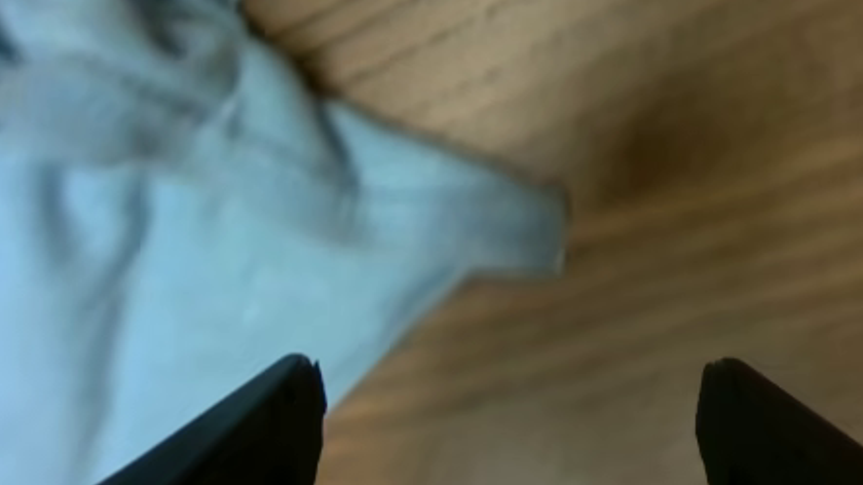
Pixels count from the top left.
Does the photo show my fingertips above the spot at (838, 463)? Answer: yes
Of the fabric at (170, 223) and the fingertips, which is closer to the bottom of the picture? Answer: the fingertips
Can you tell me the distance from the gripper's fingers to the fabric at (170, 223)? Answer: 4.2 in
